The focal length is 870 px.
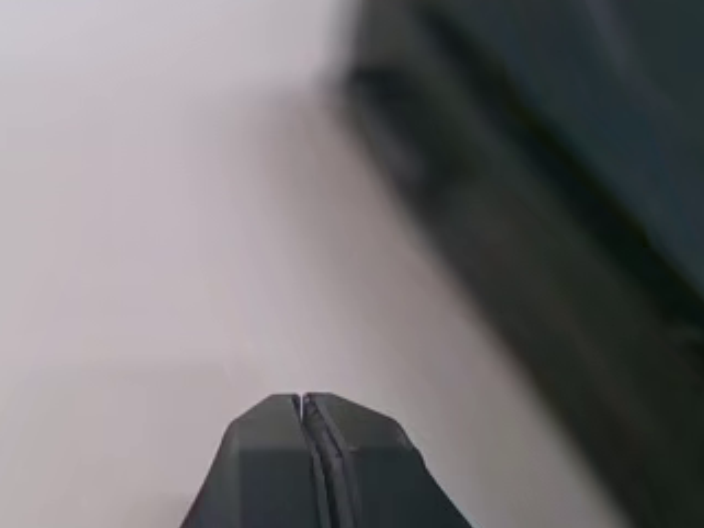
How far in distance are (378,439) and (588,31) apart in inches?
2.66

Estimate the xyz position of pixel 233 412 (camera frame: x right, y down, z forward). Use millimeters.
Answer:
(-15, 19, 108)

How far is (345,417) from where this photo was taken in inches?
3.26

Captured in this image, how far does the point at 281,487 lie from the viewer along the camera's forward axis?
0.068 meters

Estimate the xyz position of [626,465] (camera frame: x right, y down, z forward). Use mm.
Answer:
(32, 24, 107)

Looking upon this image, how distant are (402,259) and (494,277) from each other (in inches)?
0.78

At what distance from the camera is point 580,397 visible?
0.353 ft

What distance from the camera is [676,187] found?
0.103m

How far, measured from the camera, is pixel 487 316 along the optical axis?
0.413 feet

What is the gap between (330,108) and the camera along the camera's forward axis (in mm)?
155

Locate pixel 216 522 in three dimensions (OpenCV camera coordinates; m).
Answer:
(-0.010, 0.020, 0.065)

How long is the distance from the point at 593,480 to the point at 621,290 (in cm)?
2.9

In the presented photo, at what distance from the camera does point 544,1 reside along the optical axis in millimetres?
123

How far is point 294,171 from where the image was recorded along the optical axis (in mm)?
144

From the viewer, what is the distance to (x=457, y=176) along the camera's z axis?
122 mm

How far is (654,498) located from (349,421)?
0.133ft
